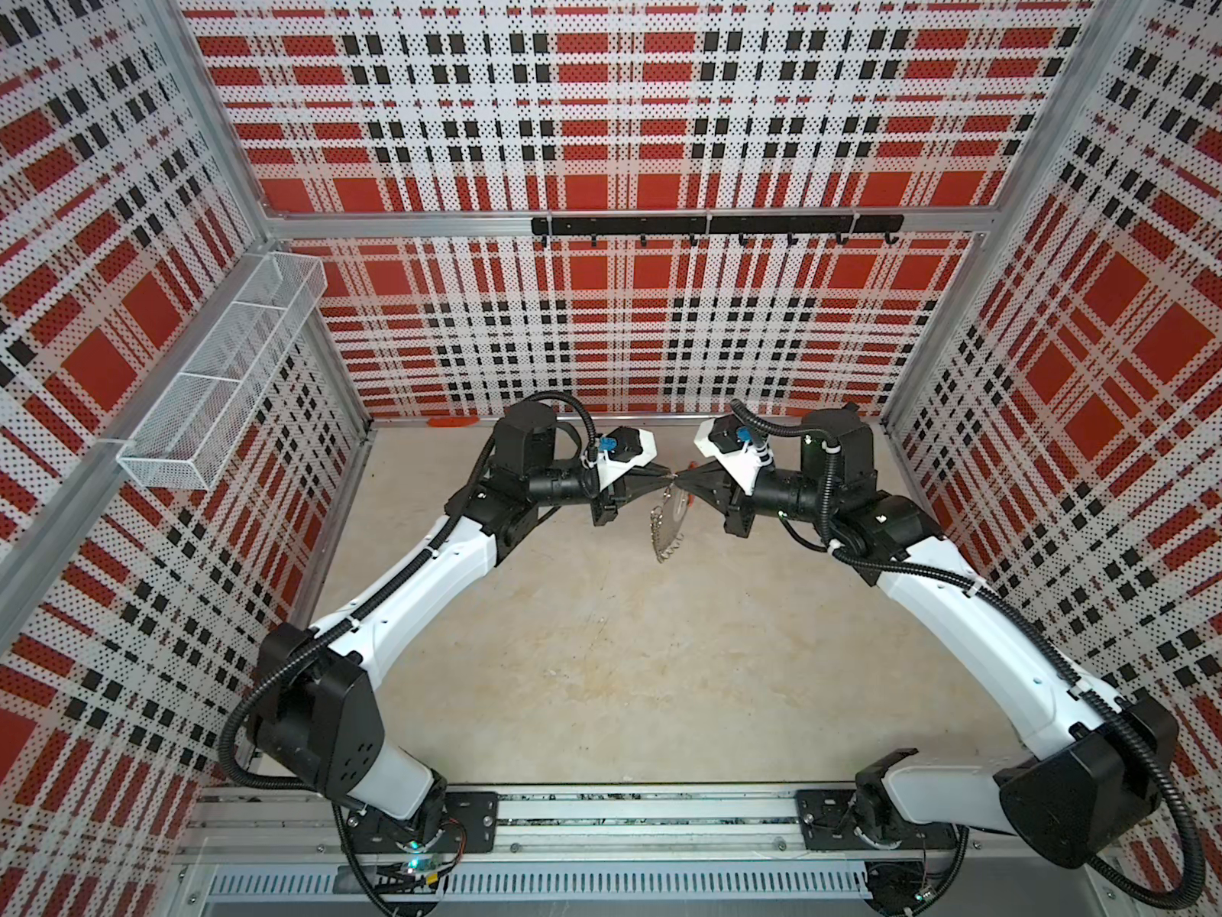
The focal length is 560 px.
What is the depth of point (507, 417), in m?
0.601
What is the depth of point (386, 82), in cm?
78.4
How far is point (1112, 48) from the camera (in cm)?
73.1
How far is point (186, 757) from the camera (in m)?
0.754
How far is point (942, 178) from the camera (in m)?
0.883
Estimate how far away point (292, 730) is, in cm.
44.7
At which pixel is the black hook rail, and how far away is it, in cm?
(693, 227), 91.3 cm
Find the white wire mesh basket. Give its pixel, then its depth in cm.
(194, 429), 71.0 cm
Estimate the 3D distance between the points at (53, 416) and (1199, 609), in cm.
126.3
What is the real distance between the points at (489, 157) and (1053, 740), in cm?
96.1
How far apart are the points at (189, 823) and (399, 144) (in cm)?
100.5
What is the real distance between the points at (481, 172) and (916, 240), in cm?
73.9
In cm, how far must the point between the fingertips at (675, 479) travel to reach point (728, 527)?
9.4
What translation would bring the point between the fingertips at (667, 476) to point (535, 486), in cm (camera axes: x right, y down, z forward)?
-16.1, 1.1, -6.8
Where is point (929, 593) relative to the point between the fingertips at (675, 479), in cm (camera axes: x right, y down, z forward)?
19.4, 9.7, -21.7
